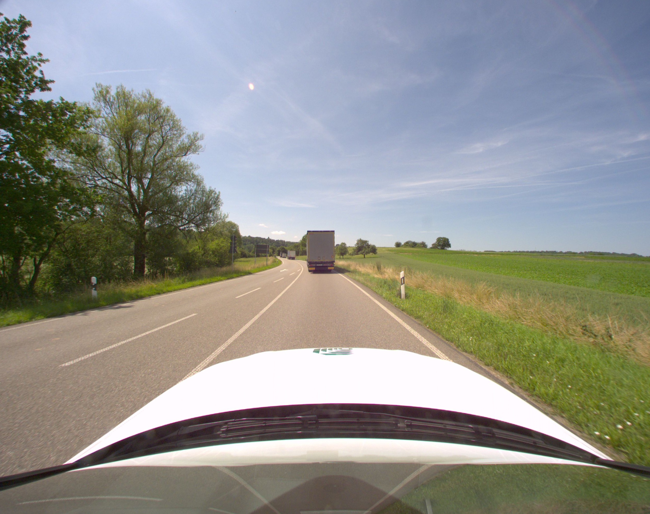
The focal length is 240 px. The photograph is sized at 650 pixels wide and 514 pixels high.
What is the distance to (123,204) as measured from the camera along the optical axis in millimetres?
21074

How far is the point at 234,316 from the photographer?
6413 millimetres

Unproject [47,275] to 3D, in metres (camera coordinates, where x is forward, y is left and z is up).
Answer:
(15.72, 18.23, -1.26)

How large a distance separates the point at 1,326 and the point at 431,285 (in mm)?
12303

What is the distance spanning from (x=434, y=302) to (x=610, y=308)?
7971 mm

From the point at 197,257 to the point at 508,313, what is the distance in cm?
3012

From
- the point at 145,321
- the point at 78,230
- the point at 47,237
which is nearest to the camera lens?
the point at 145,321

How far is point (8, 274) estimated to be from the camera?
12276 mm

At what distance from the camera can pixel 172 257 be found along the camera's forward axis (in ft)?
77.1

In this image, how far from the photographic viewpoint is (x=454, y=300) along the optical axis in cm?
714

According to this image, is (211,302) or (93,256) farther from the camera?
(93,256)

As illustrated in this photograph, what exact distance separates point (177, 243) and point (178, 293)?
1404cm

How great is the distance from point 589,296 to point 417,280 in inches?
377

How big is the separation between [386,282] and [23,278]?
18.6 metres

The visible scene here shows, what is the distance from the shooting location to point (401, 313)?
646 centimetres

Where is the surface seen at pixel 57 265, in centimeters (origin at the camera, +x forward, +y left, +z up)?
(1409, 1578, -55)

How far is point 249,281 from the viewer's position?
16.4 meters

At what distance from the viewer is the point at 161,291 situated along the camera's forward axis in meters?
11.4

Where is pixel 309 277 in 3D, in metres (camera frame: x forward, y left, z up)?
(18.06, 1.47, -1.63)

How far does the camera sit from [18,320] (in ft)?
20.7

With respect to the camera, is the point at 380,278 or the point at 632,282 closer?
the point at 380,278

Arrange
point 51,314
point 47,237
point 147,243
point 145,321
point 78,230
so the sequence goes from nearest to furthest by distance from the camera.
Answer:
1. point 145,321
2. point 51,314
3. point 47,237
4. point 78,230
5. point 147,243

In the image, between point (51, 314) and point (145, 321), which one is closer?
point (145, 321)
